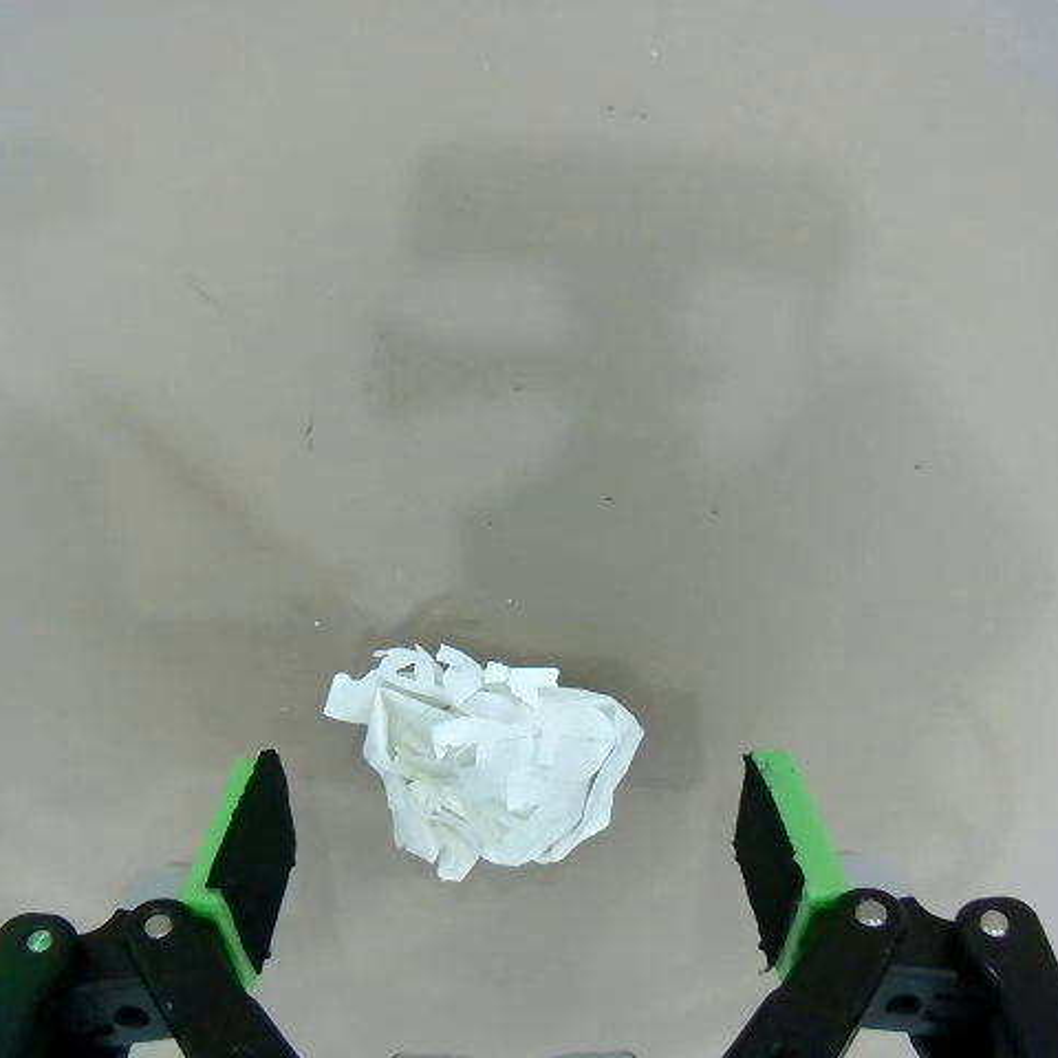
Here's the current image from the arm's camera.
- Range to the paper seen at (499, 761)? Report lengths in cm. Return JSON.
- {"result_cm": 13}
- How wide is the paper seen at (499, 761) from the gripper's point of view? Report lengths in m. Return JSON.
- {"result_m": 0.05}
